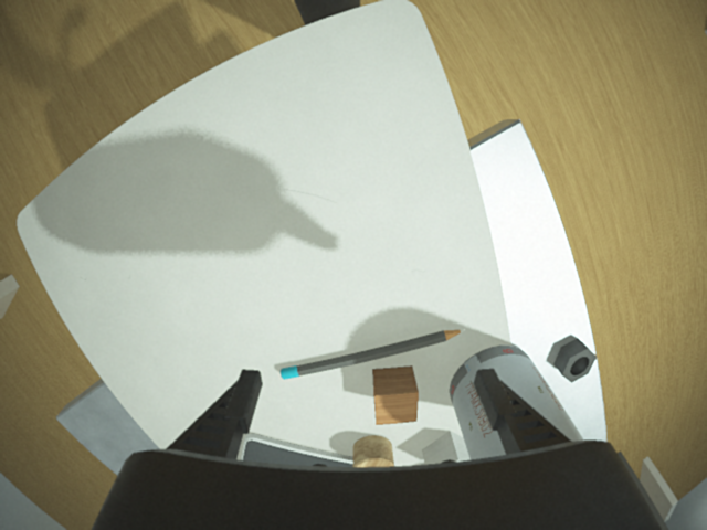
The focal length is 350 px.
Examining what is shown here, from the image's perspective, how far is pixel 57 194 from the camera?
0.200 meters

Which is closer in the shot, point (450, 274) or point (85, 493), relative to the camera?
point (450, 274)

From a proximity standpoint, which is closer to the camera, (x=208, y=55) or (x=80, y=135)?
(x=208, y=55)

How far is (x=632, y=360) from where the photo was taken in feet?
3.542

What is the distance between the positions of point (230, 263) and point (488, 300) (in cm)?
18.2

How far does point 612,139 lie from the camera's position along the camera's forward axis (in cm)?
77.3

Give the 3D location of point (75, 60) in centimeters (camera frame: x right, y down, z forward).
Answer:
(-83.2, -61.4, 66.7)

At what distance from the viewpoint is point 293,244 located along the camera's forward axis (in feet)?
0.715

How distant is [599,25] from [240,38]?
99.6 centimetres

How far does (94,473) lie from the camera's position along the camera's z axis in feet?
4.599

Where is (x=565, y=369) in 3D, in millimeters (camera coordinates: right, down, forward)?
(175, 86, 240)

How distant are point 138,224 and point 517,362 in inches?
11.30

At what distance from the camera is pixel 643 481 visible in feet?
4.828

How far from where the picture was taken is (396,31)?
16.9 cm

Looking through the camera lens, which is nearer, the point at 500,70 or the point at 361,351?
the point at 361,351

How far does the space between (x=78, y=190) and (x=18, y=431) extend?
8.634 ft

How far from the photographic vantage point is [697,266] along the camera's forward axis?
3.037 feet
